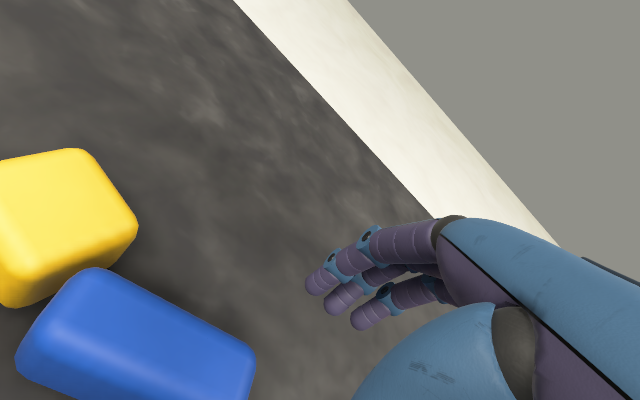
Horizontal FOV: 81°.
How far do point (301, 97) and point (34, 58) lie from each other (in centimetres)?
25.3

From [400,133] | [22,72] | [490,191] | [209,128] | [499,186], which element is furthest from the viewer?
[499,186]

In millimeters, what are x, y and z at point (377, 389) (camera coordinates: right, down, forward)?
(13, 43, 86)

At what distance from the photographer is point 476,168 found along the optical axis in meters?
3.799

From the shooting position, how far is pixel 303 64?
92.85 inches

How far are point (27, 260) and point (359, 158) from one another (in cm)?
35.1

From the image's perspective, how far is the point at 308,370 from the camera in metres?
0.240

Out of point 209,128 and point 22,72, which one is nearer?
point 22,72

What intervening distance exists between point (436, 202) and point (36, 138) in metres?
2.610

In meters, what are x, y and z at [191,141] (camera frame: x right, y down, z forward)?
(-0.095, -0.043, 0.277)

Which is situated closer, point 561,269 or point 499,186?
point 561,269

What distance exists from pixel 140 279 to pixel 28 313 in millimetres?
49

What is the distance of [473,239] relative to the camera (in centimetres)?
10.7

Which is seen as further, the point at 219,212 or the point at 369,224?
the point at 369,224

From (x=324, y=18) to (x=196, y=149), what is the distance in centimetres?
317.8

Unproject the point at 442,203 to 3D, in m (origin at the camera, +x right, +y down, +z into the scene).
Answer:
(0.880, 0.025, 2.690)

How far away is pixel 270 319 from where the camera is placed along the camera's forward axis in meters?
0.241

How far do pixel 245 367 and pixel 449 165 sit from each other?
333.2cm

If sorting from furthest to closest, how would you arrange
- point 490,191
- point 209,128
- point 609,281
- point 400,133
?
point 490,191
point 400,133
point 209,128
point 609,281

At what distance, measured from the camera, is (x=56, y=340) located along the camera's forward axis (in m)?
0.124

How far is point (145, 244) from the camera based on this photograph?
21.2 centimetres

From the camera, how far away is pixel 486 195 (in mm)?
3533

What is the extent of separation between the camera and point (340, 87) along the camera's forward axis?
256.0 cm
